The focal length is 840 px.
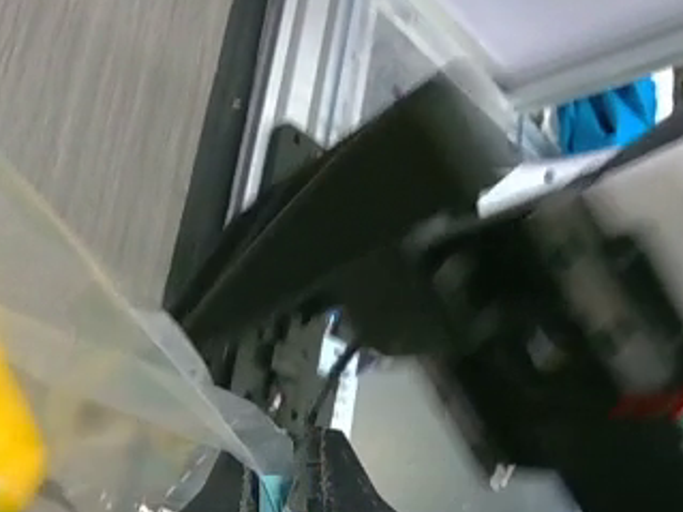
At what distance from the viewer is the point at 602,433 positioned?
0.182m

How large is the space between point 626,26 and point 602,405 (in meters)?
0.643

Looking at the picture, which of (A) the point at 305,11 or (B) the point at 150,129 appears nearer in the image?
(B) the point at 150,129

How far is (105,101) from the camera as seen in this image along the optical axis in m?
0.471

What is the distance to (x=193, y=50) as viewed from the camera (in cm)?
52.9

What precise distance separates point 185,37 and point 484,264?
375 mm

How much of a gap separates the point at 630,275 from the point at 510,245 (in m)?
0.035

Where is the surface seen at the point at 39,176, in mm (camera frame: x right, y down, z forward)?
(-155, -40, 430)

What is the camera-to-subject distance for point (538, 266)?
0.192 metres

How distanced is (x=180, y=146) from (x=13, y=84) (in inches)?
4.25

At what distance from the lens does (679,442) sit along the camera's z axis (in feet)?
0.540

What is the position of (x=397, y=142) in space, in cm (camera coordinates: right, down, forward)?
(1.0, -2.1, 16.0)

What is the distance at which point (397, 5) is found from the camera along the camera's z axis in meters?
0.709

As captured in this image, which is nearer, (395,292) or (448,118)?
(448,118)

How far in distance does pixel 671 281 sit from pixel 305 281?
74mm

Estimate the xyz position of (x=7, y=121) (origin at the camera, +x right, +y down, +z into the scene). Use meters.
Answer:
(-0.168, -0.067, 0.422)

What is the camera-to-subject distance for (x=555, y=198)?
0.174 m

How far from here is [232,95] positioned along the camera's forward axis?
566 mm

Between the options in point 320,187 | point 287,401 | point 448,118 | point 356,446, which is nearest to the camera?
point 448,118

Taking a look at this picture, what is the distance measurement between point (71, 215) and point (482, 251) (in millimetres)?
296

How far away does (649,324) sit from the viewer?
16.8cm

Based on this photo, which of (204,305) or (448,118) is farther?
(204,305)

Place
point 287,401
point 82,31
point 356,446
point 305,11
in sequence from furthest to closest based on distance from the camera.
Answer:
point 305,11, point 356,446, point 287,401, point 82,31
